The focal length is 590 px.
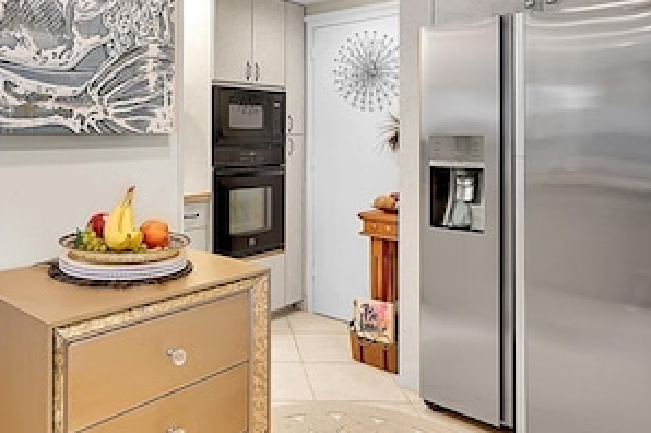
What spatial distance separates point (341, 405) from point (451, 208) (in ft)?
3.82

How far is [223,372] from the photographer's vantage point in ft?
5.00

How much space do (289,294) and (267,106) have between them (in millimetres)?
1457

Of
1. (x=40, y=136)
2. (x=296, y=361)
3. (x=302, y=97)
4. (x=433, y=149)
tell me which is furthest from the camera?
(x=302, y=97)

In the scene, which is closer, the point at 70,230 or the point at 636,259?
the point at 70,230

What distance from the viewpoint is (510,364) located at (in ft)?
9.97

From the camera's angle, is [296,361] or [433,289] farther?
[296,361]

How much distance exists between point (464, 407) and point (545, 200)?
1.10 m

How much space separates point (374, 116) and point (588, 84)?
1905mm

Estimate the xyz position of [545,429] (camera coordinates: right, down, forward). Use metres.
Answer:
(0.91, 0.90, 2.97)

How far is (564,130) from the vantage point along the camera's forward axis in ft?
8.89

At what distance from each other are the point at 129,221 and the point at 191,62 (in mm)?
2479

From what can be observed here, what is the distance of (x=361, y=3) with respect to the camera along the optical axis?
424 centimetres

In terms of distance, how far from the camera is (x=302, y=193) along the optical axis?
468cm

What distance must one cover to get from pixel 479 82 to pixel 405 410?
1701 millimetres

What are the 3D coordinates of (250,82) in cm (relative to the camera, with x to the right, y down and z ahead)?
(-54, -95, 400)

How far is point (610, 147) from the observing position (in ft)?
8.60

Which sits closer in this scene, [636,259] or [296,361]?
[636,259]

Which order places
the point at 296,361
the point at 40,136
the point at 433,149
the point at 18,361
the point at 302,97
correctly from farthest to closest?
the point at 302,97, the point at 296,361, the point at 433,149, the point at 40,136, the point at 18,361

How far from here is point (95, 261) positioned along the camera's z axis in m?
1.39

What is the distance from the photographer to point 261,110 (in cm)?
409

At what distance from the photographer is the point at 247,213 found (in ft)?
13.2

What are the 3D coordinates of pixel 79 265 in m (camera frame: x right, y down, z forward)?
(-0.61, 0.12, 1.40)
